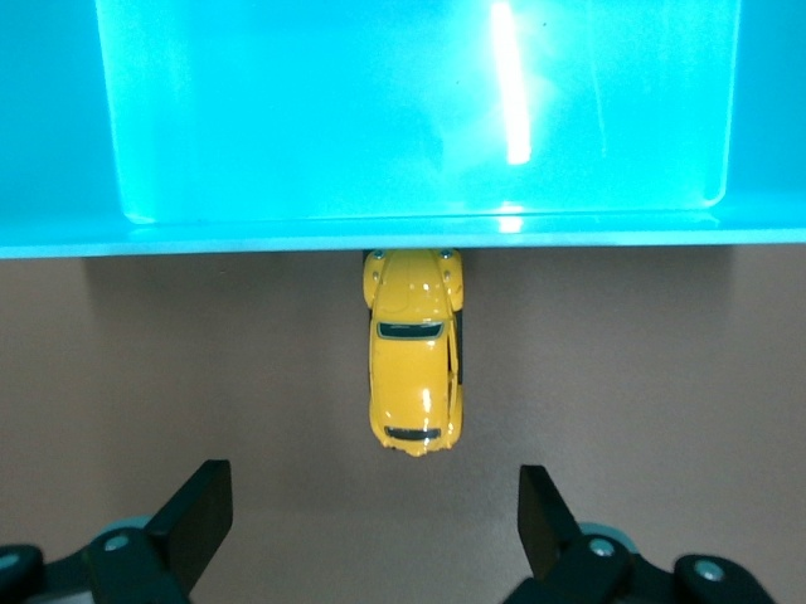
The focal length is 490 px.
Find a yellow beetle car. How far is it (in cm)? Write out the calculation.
Position in the image: (416, 365)
Edges: (369, 352), (460, 352)
Apparent size = 460 − 369 = 91 px
True size ≈ 4.3 cm
Depth = focal length × true size ÷ apparent size = 490 × 4.3 ÷ 91 = 23.2 cm
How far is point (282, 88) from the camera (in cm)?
23.9
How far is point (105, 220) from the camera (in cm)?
23.4
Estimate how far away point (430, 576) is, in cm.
27.8
